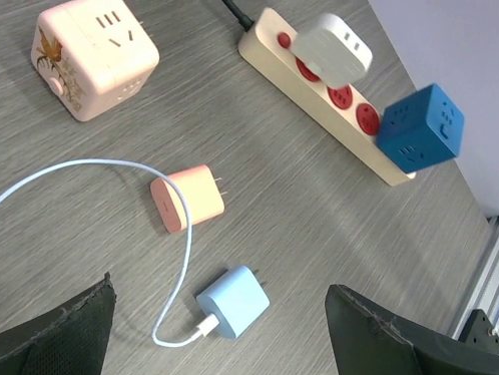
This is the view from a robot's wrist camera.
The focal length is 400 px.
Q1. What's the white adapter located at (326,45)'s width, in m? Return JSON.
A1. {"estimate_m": 0.049}

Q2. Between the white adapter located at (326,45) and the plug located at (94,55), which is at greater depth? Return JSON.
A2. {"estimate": "white adapter"}

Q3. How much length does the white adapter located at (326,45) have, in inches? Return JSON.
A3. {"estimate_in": 2.7}

